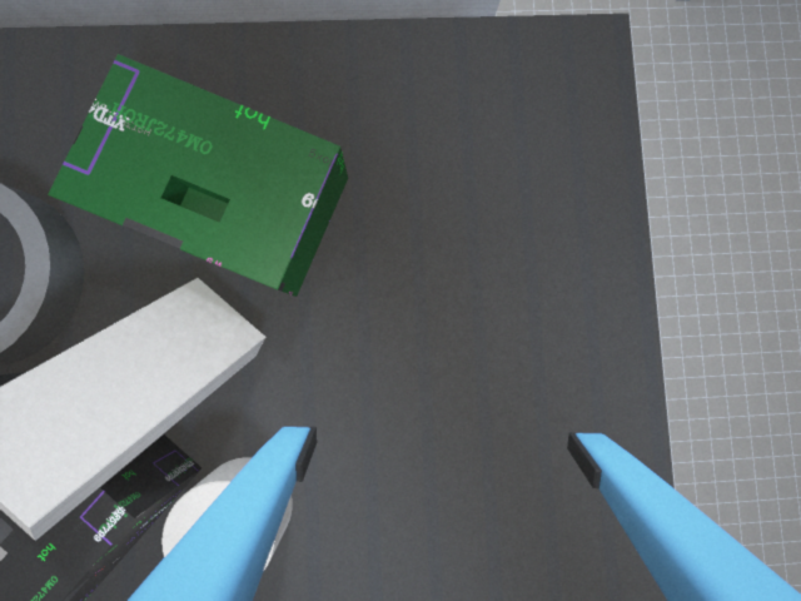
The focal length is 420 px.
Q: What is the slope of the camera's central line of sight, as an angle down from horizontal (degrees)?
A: 85°.
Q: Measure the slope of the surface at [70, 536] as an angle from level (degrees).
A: 0°.
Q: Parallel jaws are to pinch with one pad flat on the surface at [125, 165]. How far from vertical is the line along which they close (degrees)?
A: 0°.
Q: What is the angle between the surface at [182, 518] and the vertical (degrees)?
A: 90°.
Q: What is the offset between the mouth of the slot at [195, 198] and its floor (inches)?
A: 0.7 in.
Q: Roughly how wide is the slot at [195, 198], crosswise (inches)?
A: 0.5 in.
